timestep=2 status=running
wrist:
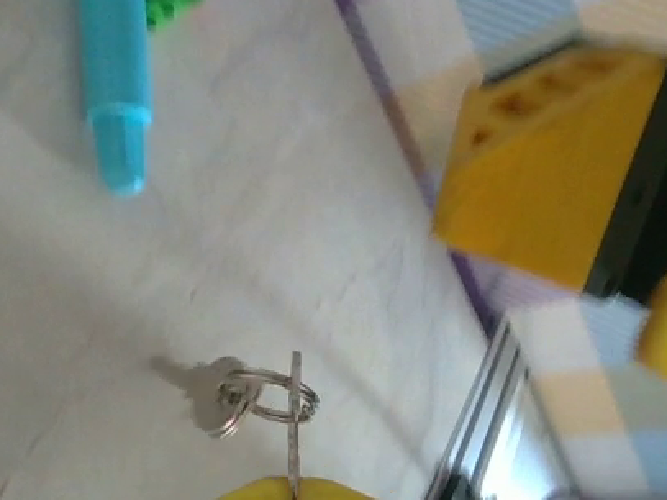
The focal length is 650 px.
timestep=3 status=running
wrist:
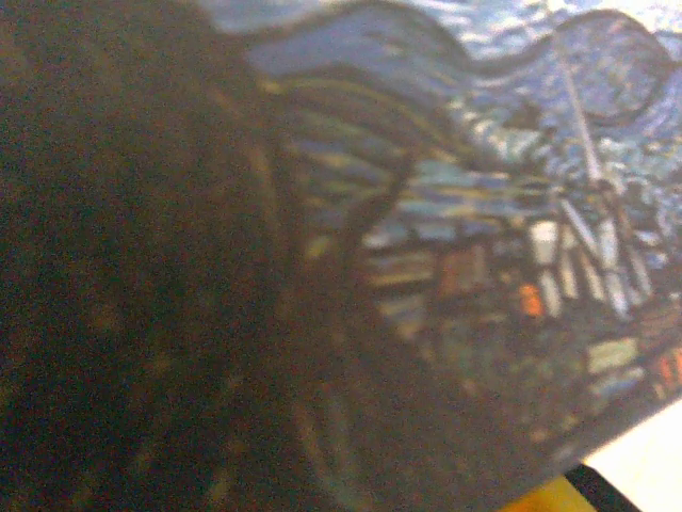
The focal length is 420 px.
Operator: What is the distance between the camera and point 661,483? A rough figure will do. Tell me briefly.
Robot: Point 661,483 appears at a camera distance of 164 mm.
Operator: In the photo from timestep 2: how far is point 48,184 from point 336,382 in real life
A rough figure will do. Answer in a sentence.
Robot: Measured point to point, point 336,382 and point 48,184 are 232 mm apart.
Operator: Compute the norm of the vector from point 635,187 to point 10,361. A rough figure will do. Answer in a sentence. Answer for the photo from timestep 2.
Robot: Point 10,361 lies at a distance from point 635,187 of about 234 mm.
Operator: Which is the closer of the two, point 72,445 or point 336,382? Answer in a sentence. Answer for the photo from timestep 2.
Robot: Of point 72,445 and point 336,382, nearest the camera position is point 72,445.
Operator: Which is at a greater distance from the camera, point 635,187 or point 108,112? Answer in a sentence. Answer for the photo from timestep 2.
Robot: Of point 635,187 and point 108,112, the one farther from the camera is point 108,112.
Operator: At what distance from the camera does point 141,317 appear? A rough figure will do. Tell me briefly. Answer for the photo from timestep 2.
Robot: The camera is separated from point 141,317 by 315 mm.
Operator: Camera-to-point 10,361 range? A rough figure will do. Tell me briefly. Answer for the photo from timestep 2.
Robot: The image puts point 10,361 at a depth of 255 mm.
